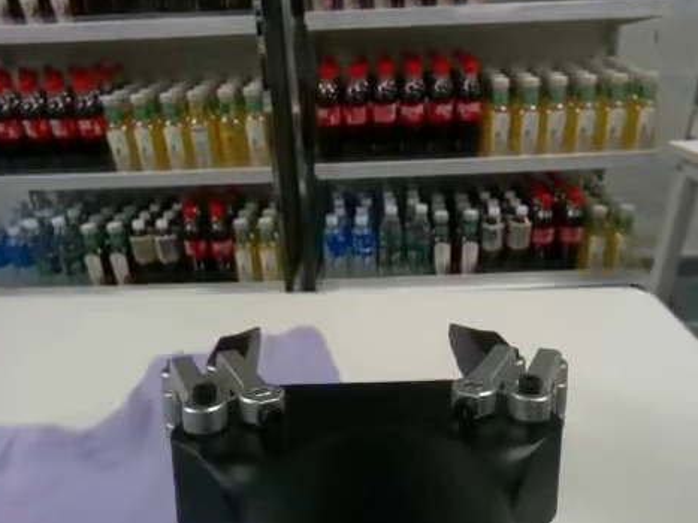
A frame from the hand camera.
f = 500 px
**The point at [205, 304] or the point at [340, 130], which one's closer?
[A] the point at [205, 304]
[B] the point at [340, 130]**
A

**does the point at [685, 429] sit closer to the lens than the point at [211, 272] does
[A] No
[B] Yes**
B

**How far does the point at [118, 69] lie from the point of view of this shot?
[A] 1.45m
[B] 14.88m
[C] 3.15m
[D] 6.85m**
A

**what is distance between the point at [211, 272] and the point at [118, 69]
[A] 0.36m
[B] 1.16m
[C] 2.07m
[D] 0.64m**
D

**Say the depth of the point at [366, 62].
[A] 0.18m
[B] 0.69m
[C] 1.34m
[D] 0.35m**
C

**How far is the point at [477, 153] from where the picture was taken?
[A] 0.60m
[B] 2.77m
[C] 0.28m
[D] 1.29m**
D

